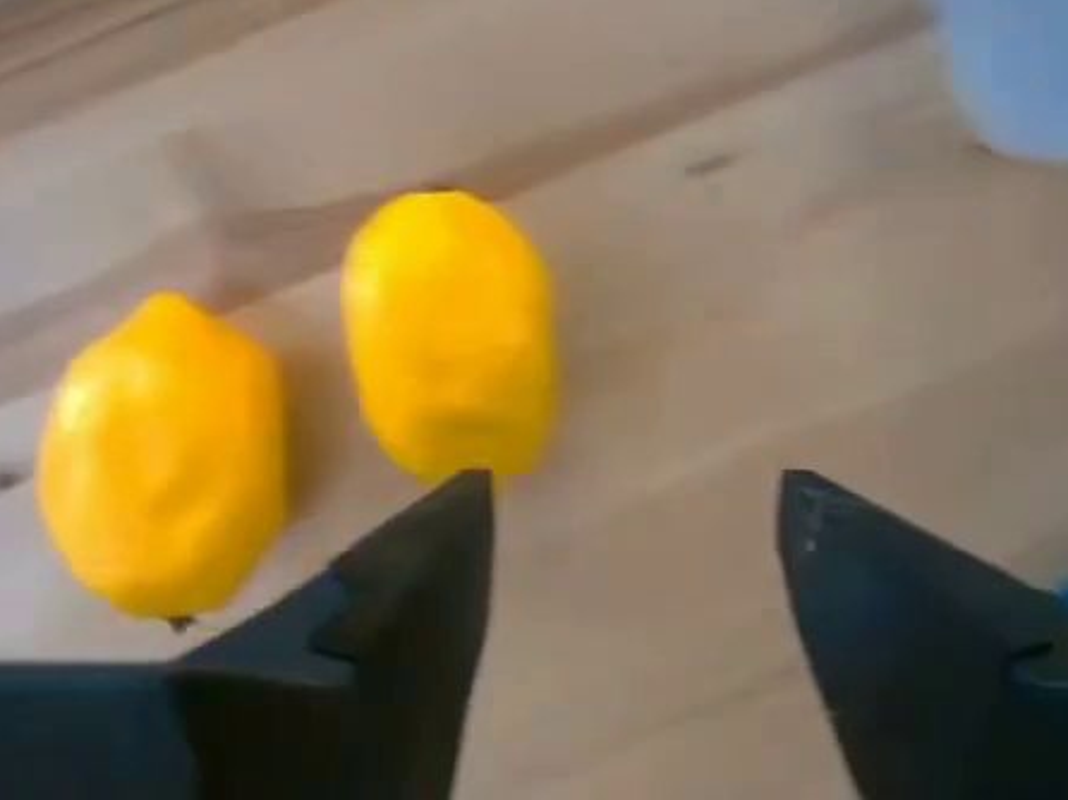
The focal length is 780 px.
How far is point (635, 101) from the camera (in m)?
0.196
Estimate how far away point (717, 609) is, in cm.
22.3
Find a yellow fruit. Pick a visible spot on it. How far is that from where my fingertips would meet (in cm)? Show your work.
Where the fingertips would meet: at (646, 511), depth ≈ 11.0 cm
Yellow fruit: at (164, 492), depth ≈ 15.8 cm
Forward = object depth - fingertip depth = 15.8 - 11.0 = 4.8 cm
Right of the fingertips ≈ -9.4 cm
Down from the fingertips ≈ 0.5 cm
Distance = sqrt(forward^2 + right^2 + down^2) = sqrt(4.8^2 + (-9.4)^2 + 0.5^2) = 10.6 cm
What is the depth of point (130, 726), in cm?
3.5
